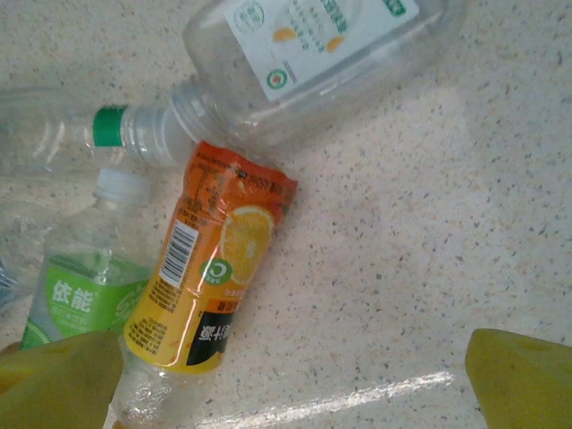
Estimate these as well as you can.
If the gripper were moved 6cm forward, would its fingertips stop short of the larger green-capped bottle near (322, 54)? Write 1 for yes and 0 for no.
1
To reach the green-labelled bottle near (85, 290), does the larger green-capped bottle near (322, 54) need to go left or right, judging by the image?
left
Does pushing the gripper 6cm ahead make its fingertips overshoot the green-labelled bottle near (85, 290)? Write 1 for yes and 0 for no.
0
If the robot picked up the green-labelled bottle near (85, 290), which way would it have to carry it in the image to reach the larger green-capped bottle near (322, 54), down or up?
up
